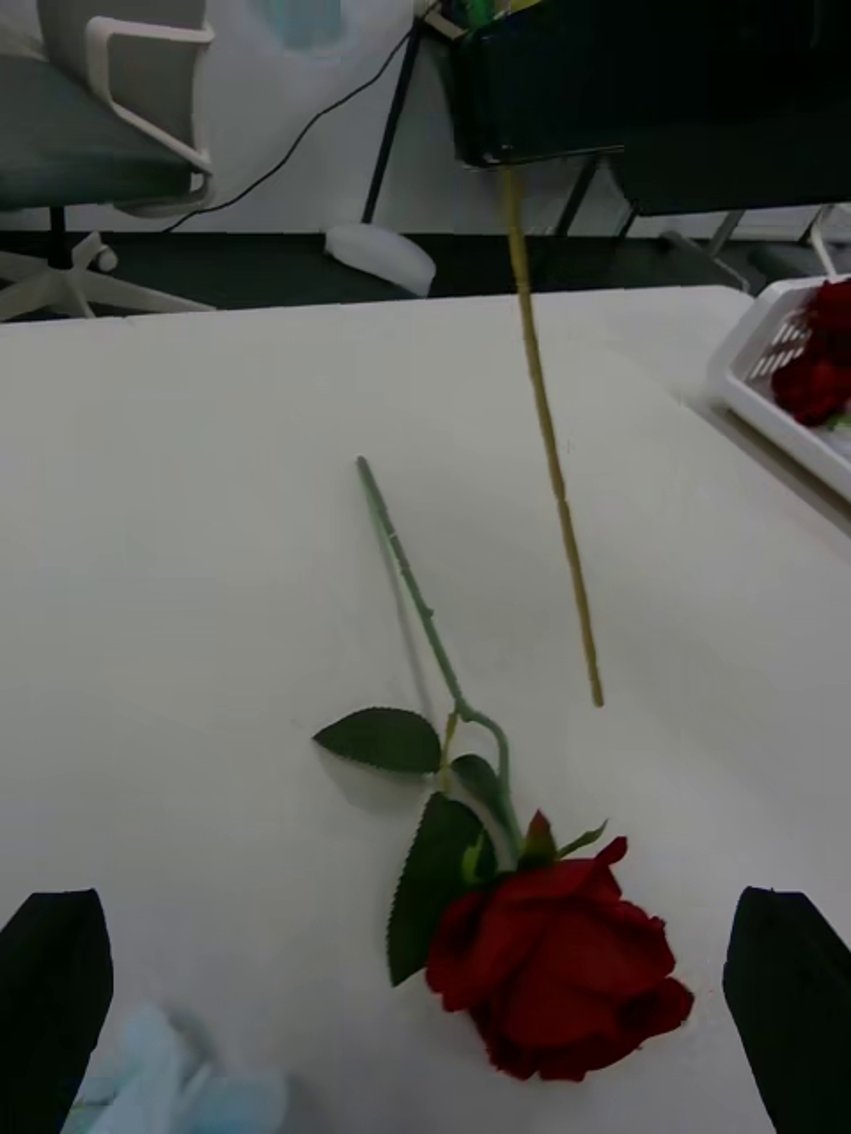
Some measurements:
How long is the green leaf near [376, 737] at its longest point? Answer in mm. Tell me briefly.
The actual length of the green leaf near [376, 737] is close to 51 millimetres.
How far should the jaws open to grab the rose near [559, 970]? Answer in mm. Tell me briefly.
The real-world width of the rose near [559, 970] is close to 73 millimetres.
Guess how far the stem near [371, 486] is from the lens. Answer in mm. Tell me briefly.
The stem near [371, 486] appears at a camera distance of 438 millimetres.
